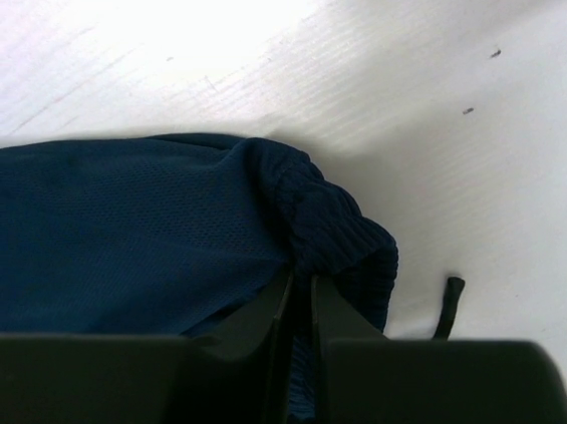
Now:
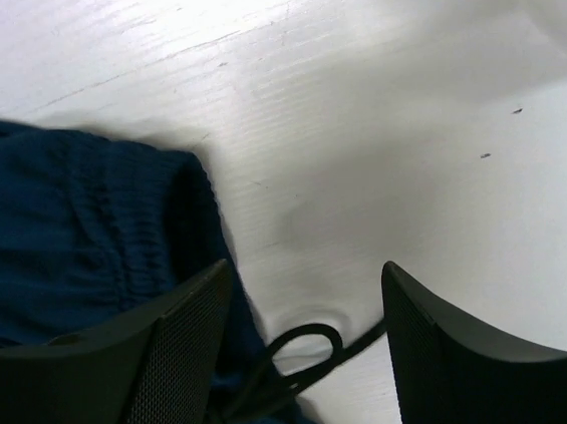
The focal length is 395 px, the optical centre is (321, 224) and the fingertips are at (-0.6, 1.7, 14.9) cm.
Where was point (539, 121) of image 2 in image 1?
[523, 61]
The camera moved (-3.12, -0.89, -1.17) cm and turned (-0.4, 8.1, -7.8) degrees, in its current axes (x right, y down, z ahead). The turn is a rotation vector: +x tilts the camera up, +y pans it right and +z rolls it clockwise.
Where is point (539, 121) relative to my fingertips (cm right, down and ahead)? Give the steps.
Same point in image 1: (523, 61)
Lens distortion: small
Corrected for the turn = (523, 61) rotated by (0.4, -8.1, 7.8) degrees = (476, 92)
Parallax in x = 476 - 539 = -63 px
Pixels from centre = 476 - 321 = 155 px
Depth = (focal length · move right - pixels from centre · move ahead) / parallax = (395 · (-3.12) - 155 · (-1.17)) / (-63) = (-1232.4 - (-181.35)) / (-63) = -1051.05 / (-63) = 16.7 cm
Right of the camera = (x - centre x) · depth / focal length = (539 - 321) · 16.7 / 395 = 9.2 cm
Down from the camera = (y - centre y) · depth / focal length = (121 - 224) · 16.7 / 395 = -4.4 cm
Offset = (right, down, depth) - fingertips = (9.2, -4.4, 16.7) - (-0.6, 1.7, 14.9) = (9.8, -6.1, 1.8) cm
Would closing now pinch that exact spot? no
